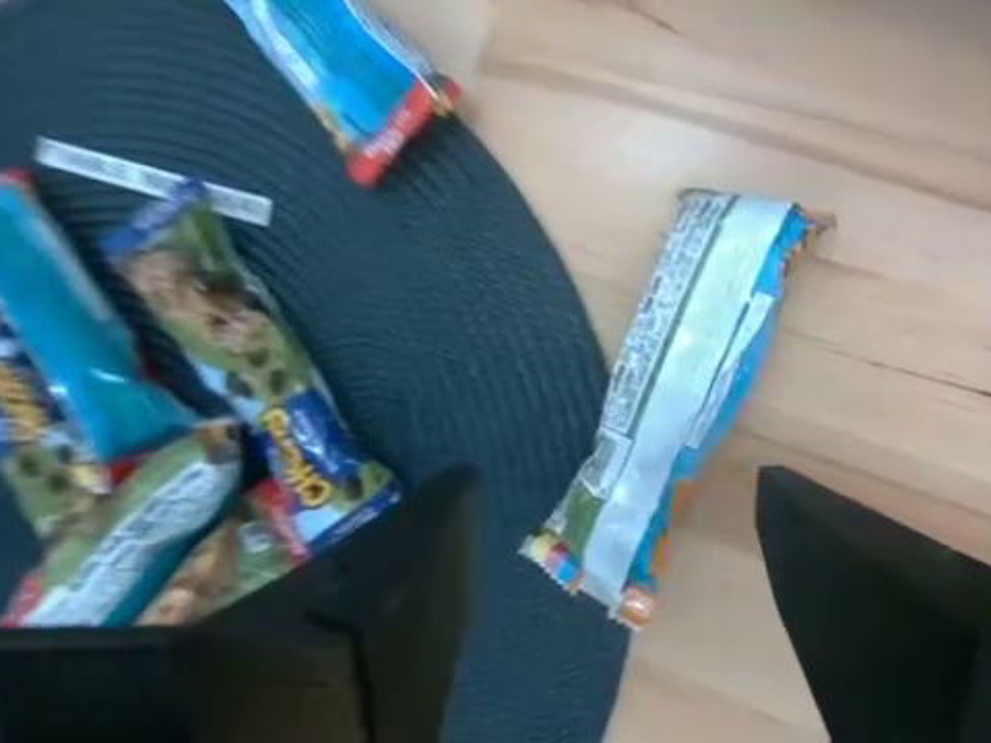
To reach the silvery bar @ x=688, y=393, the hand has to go right.
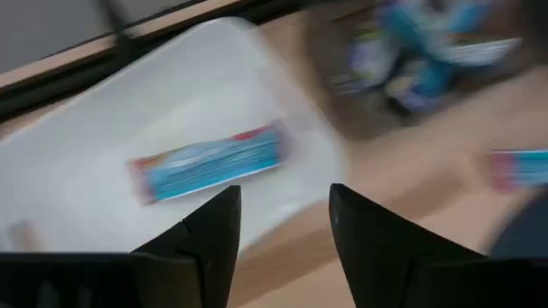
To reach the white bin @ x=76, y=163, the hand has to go left.
